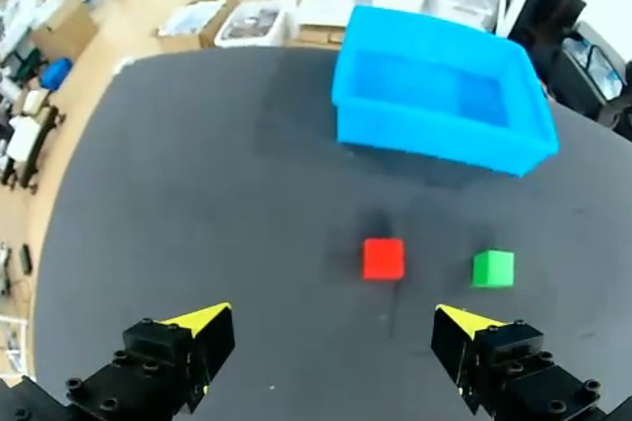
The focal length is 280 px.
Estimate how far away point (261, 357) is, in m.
0.212
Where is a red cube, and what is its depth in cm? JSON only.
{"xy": [383, 259], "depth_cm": 21.4}
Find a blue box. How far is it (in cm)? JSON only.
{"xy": [425, 135], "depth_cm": 24.3}
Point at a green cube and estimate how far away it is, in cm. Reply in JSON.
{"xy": [492, 268], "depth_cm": 21.0}
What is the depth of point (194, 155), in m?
0.276
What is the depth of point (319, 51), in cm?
33.3
